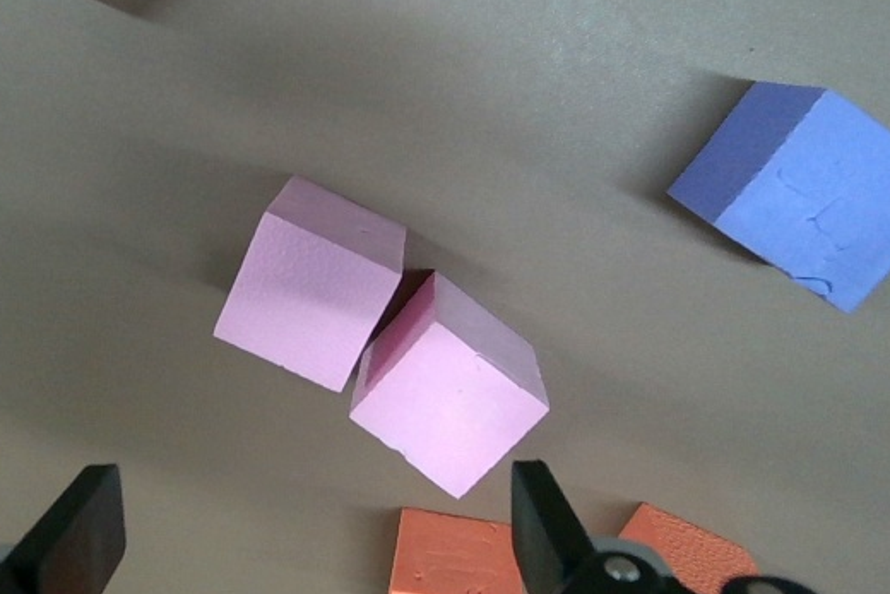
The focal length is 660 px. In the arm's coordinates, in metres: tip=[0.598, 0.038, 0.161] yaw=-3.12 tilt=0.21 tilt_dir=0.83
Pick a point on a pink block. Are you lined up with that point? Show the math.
Pink block: pixel (450, 391)
Going straight down, the gripper lands at: (369, 311)
Error right in the picture ≈ 0.033 m
Error up in the picture ≈ -0.036 m
Picture right, in the arm's axes = (cos(yaw), sin(yaw)) = (cos(-3.12), sin(-3.12)) = (-1.000, -0.022)
Picture up, in the arm's axes = (-sin(yaw), cos(yaw)) = (0.022, -1.000)
Move = error right · picture right + error up · picture up = 0.033 · (-1.000, -0.022) + (-0.036) · (0.022, -1.000) = (-0.034, 0.035) m
Target = tip + move = (0.598, 0.038) + (-0.034, 0.035) = (0.564, 0.073) m
Distance to move = √((-0.034)² + 0.035²) = 0.049 m
Lined up (within 0.02 m)? 0.049 ≥ 0.02, so no
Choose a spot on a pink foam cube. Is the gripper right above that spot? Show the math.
Pink foam cube: pixel (320, 271)
Going straight down, the gripper lands at: (369, 311)
Error right in the picture ≈ -0.019 m
Error up in the picture ≈ 0.016 m
Picture right, in the arm's axes = (cos(yaw), sin(yaw)) = (cos(-3.12), sin(-3.12)) = (-1.000, -0.022)
Picture up, in the arm's axes = (-sin(yaw), cos(yaw)) = (0.022, -1.000)
Move = error right · picture right + error up · picture up = -0.019 · (-1.000, -0.022) + 0.016 · (0.022, -1.000) = (0.019, -0.016) m
Target = tip + move = (0.598, 0.038) + (0.019, -0.016) = (0.617, 0.022) m
Distance to move = √(0.019² + (-0.016)²) = 0.025 m
Lined up (within 0.02 m)? 0.025 ≥ 0.02, so no
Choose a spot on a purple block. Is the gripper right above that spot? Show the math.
Purple block: pixel (796, 177)
Going straight down, the gripper lands at: (369, 311)
Error right in the picture ≈ 0.152 m
Error up in the picture ≈ 0.056 m
Picture right, in the arm's axes = (cos(yaw), sin(yaw)) = (cos(-3.12), sin(-3.12)) = (-1.000, -0.022)
Picture up, in the arm's axes = (-sin(yaw), cos(yaw)) = (0.022, -1.000)
Move = error right · picture right + error up · picture up = 0.152 · (-1.000, -0.022) + 0.056 · (0.022, -1.000) = (-0.151, -0.059) m
Target = tip + move = (0.598, 0.038) + (-0.151, -0.059) = (0.447, -0.021) m
Distance to move = √((-0.151)² + (-0.059)²) = 0.162 m
Lined up (within 0.02 m)? 0.162 ≥ 0.02, so no
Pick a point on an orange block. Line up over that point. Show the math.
Orange block: pixel (702, 557)
Going straight down, the gripper lands at: (369, 311)
Error right in the picture ≈ 0.156 m
Error up in the picture ≈ -0.137 m
Picture right, in the arm's axes = (cos(yaw), sin(yaw)) = (cos(-3.12), sin(-3.12)) = (-1.000, -0.022)
Picture up, in the arm's axes = (-sin(yaw), cos(yaw)) = (0.022, -1.000)
Move = error right · picture right + error up · picture up = 0.156 · (-1.000, -0.022) + (-0.137) · (0.022, -1.000) = (-0.159, 0.134) m
Target = tip + move = (0.598, 0.038) + (-0.159, 0.134) = (0.439, 0.172) m
Distance to move = √((-0.159)² + 0.134²) = 0.208 m
Lined up to begin with (within 0.02 m)? 0.208 ≥ 0.02, so no
